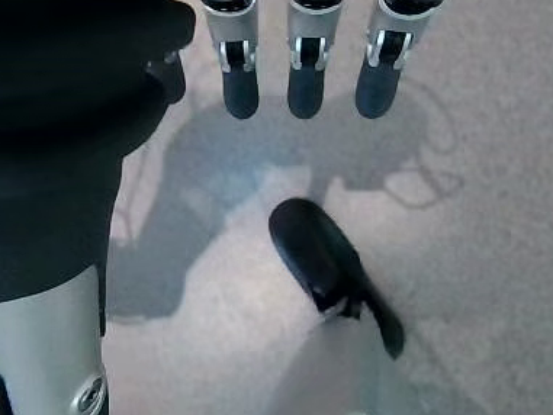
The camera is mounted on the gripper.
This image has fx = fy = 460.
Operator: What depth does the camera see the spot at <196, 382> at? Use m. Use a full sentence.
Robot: The distance from the camera to the spot at <196, 382> comes out to 0.550 m.
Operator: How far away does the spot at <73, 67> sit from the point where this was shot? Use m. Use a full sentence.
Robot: From where the picture was taken, the spot at <73, 67> is about 0.062 m away.
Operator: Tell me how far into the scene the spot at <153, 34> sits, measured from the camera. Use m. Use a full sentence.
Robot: The spot at <153, 34> sits 0.072 m from the camera.
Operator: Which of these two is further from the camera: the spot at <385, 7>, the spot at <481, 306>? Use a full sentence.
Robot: Ranking the spot at <385, 7> and the spot at <481, 306> by depth, the farther comes out as the spot at <481, 306>.
